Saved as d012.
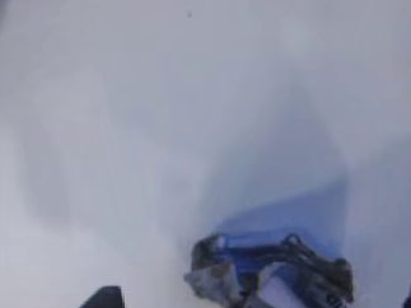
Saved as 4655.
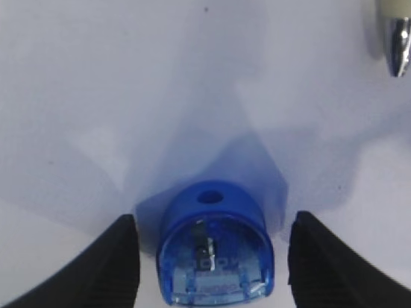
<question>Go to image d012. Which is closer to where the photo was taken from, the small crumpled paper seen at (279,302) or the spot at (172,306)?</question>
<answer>the small crumpled paper seen at (279,302)</answer>
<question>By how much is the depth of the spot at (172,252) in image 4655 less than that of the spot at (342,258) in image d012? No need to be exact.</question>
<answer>1 inch</answer>
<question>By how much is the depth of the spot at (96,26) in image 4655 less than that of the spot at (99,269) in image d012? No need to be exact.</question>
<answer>2 inches</answer>
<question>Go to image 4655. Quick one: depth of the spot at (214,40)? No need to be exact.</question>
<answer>around 4 inches</answer>
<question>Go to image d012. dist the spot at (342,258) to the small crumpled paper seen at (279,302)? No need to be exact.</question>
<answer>around 1 inch</answer>
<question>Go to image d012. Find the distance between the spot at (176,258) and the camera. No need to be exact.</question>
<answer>around 6 inches</answer>
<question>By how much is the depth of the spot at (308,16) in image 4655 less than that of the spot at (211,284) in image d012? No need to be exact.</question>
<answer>1 inch</answer>
